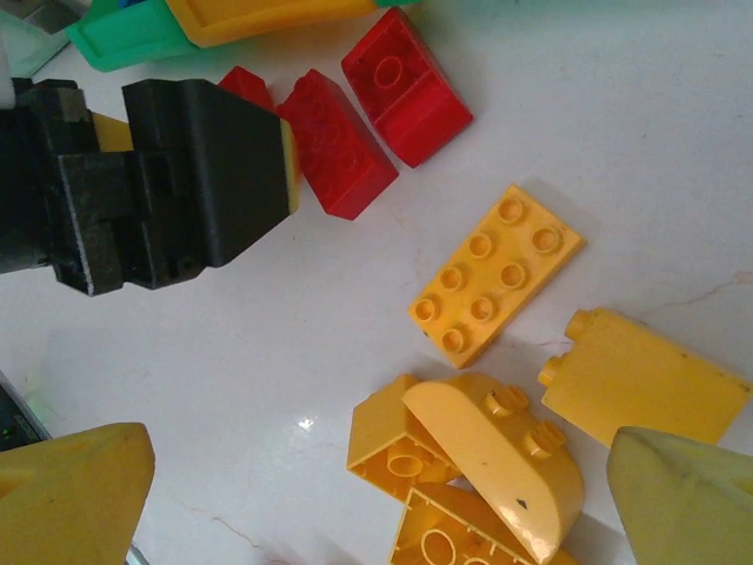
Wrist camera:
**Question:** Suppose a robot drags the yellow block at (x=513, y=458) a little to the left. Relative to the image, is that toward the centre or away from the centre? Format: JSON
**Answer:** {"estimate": "toward the centre"}

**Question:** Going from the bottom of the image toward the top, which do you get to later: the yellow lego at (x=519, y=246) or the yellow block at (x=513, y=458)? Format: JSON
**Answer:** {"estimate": "the yellow lego"}

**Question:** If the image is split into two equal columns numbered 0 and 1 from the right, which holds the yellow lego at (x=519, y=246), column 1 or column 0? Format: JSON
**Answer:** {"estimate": "column 0"}

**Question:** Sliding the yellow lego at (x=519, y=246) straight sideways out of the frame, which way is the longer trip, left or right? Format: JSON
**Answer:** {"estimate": "left"}

